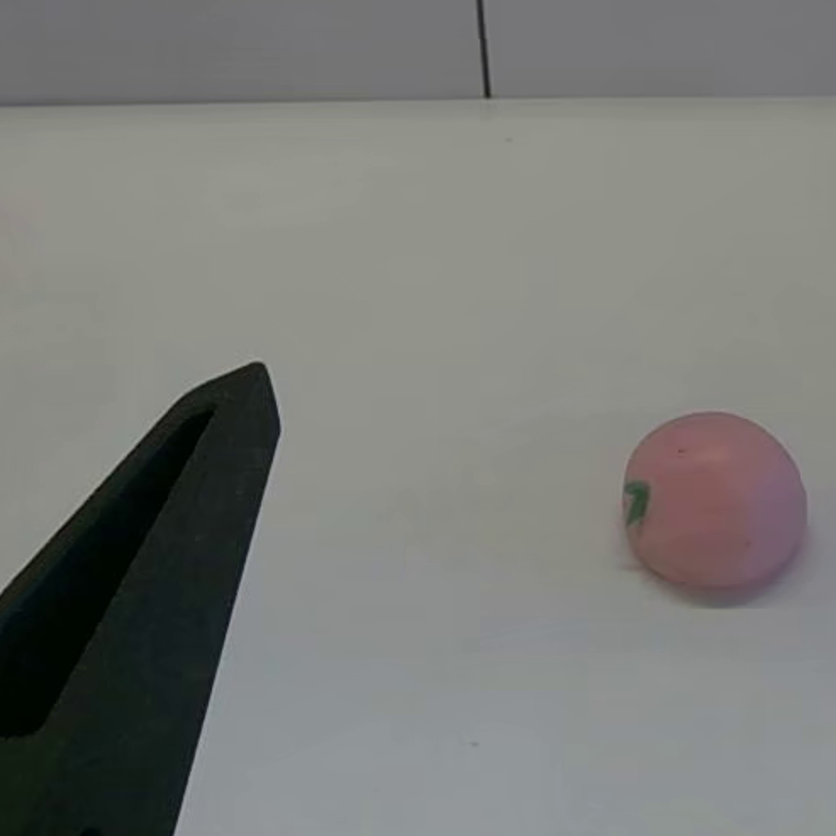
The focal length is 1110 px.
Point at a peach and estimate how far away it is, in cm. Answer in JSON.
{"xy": [716, 501], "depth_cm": 39.0}
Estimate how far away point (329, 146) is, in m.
0.689
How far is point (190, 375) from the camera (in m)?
0.520
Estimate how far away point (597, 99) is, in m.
0.720
